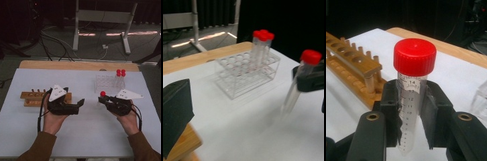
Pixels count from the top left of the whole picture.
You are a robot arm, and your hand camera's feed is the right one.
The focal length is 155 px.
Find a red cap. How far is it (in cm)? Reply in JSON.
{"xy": [414, 56], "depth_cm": 5.6}
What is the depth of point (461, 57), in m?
0.446
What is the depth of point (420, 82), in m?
0.069
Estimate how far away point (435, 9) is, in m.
1.387
